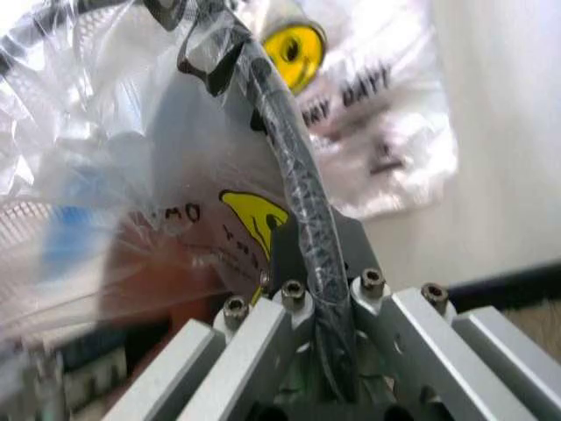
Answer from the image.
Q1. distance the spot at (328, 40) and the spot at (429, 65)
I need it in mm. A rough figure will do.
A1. 107

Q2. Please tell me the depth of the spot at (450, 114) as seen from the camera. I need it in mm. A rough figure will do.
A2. 294

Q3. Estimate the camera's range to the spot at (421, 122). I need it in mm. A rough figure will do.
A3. 305

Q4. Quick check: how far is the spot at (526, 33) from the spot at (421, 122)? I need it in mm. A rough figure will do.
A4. 144

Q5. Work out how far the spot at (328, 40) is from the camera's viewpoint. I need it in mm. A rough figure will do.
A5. 315

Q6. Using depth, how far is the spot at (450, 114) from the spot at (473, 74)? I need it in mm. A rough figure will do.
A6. 81

